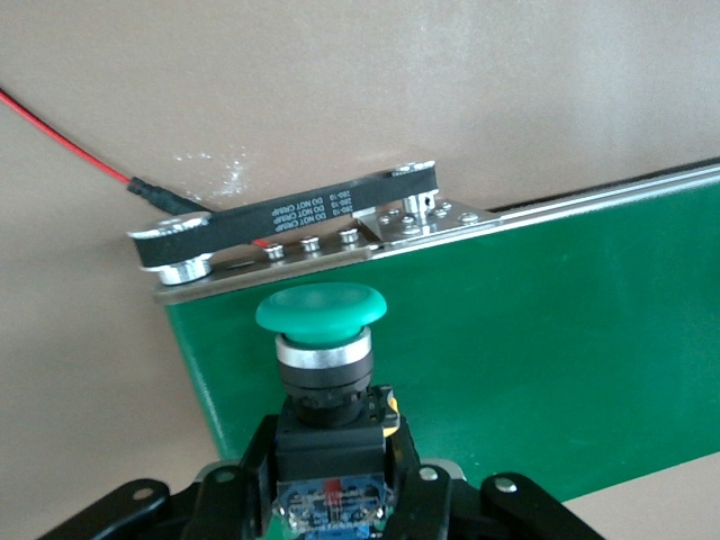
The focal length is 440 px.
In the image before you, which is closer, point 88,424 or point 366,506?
point 366,506

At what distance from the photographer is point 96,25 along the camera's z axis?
182 mm

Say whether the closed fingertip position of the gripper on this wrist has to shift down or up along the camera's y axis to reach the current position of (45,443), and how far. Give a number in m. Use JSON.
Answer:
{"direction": "down", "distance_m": 0.028}

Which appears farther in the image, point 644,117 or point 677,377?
point 644,117

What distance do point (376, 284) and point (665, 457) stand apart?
0.610 ft

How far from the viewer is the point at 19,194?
0.639 feet

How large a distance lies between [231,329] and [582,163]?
209mm

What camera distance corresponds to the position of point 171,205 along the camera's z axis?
206 mm

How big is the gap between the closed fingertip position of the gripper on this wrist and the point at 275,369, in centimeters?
3.6

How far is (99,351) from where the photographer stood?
223 millimetres

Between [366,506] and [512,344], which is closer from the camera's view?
[366,506]

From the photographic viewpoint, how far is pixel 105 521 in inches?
3.82

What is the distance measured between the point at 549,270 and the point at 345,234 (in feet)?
0.282

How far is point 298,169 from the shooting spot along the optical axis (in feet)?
0.709

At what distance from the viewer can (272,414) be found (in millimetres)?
159

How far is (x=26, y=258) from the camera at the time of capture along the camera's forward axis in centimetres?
20.3

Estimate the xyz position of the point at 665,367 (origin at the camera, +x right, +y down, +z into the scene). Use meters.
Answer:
(0.145, 0.044, 0.208)

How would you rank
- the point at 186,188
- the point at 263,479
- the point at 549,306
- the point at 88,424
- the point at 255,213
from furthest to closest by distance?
the point at 88,424, the point at 186,188, the point at 549,306, the point at 255,213, the point at 263,479

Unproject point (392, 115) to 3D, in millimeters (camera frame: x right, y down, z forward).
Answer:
(14, -80, 217)

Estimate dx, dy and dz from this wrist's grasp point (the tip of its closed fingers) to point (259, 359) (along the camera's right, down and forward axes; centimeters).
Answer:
(-3.0, -3.0, 0.4)

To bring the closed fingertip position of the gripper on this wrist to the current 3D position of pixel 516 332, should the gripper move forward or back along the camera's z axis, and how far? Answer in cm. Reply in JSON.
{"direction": "forward", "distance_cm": 2.2}

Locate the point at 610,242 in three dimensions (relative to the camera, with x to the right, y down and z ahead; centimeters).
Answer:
(10.4, -1.4, 18.2)

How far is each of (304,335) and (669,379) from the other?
7.50 inches

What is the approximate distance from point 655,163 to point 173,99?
0.870 ft

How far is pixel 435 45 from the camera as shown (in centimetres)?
21.1

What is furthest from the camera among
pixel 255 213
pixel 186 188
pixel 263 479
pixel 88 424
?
pixel 88 424
